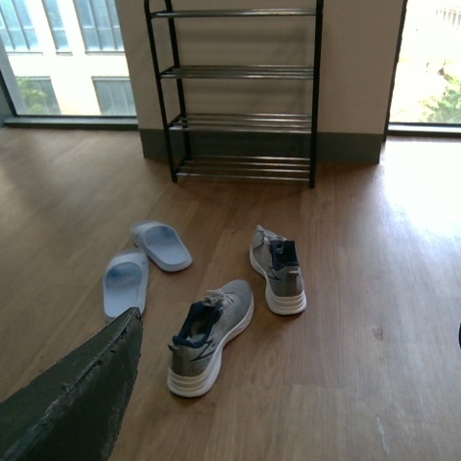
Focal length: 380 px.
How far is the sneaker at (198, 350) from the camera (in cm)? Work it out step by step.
True size ≈ 26.0 cm
Opposite edges: (174, 393), (240, 280)
Size in pixels = √((240 - 174)² + (393 - 280)²) = 131 px
Depth = focal length × true size / size in pixels = 380 × 26.0 / 131 = 75.4 cm
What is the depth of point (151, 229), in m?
1.055
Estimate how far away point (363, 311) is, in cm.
83.9
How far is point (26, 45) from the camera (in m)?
2.081
